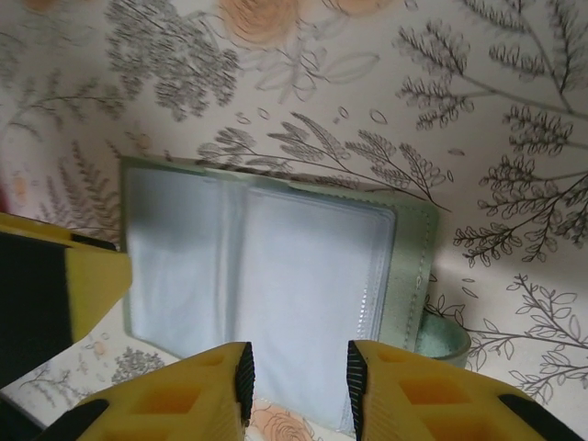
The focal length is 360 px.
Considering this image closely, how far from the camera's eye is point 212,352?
8.2cm

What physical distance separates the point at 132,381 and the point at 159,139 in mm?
133

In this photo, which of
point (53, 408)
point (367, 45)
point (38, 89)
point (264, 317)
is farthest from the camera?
point (53, 408)

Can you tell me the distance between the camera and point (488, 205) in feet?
0.385

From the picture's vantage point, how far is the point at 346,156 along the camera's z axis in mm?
136

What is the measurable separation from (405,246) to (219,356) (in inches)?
3.10

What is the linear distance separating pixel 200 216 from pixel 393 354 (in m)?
0.112

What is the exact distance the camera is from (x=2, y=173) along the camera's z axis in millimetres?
246

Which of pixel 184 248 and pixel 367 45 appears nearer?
pixel 367 45

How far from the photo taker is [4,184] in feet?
0.813

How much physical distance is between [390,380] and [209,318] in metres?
0.125

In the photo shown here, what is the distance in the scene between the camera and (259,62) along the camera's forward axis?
0.144 metres

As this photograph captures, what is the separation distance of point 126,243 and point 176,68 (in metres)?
0.099

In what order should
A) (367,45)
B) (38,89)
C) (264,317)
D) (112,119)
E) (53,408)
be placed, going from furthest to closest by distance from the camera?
(53,408) → (38,89) → (112,119) → (264,317) → (367,45)

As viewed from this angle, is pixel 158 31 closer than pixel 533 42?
No

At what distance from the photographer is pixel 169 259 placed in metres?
0.185

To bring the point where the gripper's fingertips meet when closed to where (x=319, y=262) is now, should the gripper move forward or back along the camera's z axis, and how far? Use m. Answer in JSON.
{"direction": "forward", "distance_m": 0.049}

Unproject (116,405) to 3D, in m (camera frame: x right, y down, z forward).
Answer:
(-0.031, 0.032, 0.060)

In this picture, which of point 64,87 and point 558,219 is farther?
point 64,87

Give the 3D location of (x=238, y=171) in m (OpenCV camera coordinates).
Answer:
(-0.026, -0.022, 0.159)

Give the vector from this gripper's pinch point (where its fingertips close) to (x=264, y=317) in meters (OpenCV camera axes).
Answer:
(-0.016, 0.007, 0.065)

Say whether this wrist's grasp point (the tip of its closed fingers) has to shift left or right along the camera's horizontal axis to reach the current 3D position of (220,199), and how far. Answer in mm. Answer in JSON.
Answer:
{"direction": "left", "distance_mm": 34}

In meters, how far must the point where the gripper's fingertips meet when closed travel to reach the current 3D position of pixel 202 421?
0.041

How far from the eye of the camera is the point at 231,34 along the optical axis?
0.485 ft

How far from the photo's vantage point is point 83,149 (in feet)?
0.667

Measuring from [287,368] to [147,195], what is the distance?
0.110 m

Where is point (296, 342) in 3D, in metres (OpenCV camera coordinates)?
(0.000, 0.052, 0.153)
